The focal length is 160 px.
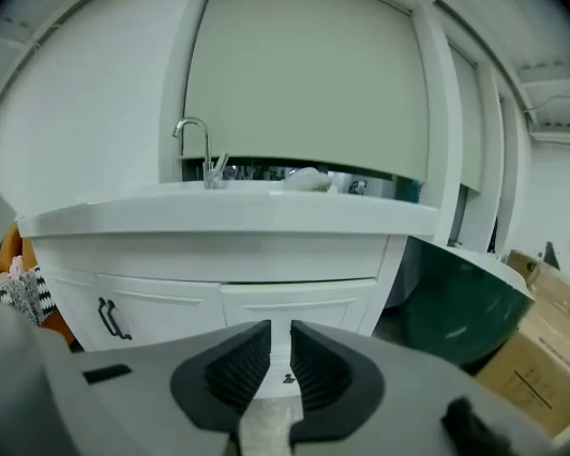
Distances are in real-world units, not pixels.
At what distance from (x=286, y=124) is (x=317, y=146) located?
7.94 inches

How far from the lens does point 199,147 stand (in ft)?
2.522

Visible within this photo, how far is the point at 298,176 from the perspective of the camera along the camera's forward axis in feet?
1.893

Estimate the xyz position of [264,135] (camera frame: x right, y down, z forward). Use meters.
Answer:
(-0.107, -0.490, 0.796)

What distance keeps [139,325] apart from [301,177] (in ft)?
2.105

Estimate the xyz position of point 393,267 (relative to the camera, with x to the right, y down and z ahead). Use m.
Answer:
(0.213, 0.073, 0.278)

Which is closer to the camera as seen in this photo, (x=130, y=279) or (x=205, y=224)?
(x=205, y=224)

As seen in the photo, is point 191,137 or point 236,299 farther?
point 191,137

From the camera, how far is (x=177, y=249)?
0.219m

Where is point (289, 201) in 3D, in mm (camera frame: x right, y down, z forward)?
(6, -31, 187)

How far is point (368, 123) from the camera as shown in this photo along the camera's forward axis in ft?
2.714

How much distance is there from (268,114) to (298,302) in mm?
894

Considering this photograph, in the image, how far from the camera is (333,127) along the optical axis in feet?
2.691

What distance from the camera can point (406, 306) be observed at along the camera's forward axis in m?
0.662

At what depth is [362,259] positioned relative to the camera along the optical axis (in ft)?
0.876

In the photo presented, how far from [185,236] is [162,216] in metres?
0.053

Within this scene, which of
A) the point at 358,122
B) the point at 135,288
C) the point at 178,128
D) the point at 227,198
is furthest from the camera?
the point at 358,122

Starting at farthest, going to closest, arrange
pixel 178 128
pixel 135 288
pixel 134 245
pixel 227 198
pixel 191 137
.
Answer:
pixel 191 137
pixel 178 128
pixel 135 288
pixel 134 245
pixel 227 198

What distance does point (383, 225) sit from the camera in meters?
0.211

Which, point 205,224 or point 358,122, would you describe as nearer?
point 205,224

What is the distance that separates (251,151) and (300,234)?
73.6 cm

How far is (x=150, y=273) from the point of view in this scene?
223 mm

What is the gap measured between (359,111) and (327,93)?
213 millimetres
